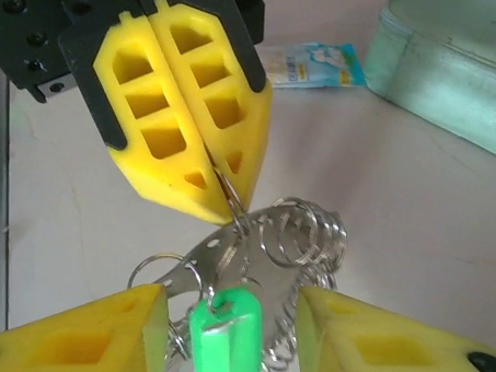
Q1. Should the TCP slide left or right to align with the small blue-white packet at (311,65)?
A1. Right.

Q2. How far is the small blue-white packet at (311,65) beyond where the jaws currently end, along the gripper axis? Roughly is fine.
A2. About 42 cm.

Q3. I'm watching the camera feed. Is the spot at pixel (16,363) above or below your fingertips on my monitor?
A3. Below.

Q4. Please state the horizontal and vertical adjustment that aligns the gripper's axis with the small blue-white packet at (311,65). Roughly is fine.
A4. 9 cm to the right, 6 cm down.

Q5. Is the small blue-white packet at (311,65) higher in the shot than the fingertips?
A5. Yes.

